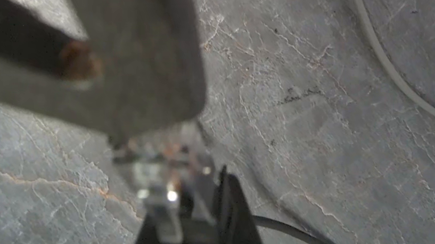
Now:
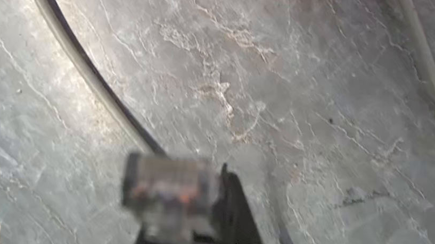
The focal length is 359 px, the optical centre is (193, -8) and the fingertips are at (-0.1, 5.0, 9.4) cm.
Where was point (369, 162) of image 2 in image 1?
[305, 65]
